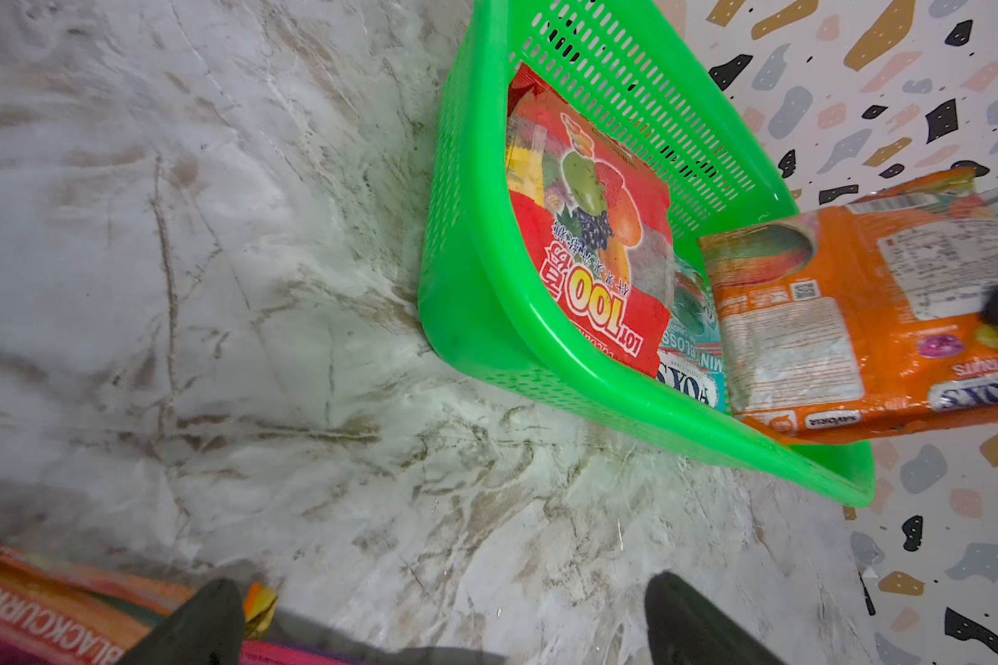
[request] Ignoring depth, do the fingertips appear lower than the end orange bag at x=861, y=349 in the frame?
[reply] Yes.
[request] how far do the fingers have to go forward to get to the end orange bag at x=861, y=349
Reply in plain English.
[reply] 14.6 centimetres from the fingertips.
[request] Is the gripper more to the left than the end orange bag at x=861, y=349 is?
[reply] Yes.
